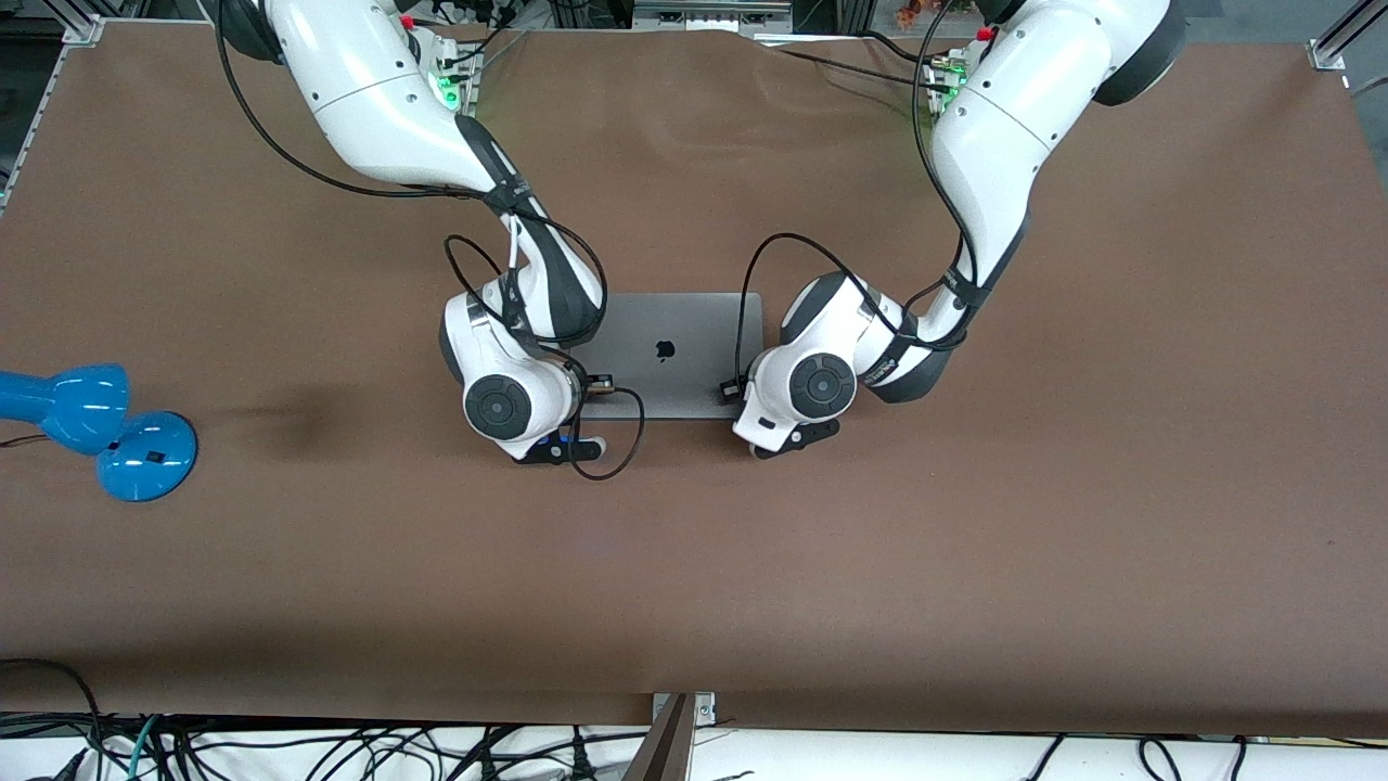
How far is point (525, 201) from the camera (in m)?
0.712
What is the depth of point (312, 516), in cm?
104.4
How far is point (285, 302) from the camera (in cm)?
115.4
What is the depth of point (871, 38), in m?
1.326
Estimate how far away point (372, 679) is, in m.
0.972
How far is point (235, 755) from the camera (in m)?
0.950
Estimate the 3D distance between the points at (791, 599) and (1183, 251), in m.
0.882
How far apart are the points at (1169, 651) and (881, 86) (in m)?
1.020
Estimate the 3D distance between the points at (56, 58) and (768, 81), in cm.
133.4
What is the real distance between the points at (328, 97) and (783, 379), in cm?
50.3
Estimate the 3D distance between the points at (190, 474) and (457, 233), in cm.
54.7
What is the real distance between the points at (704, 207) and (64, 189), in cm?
111.1
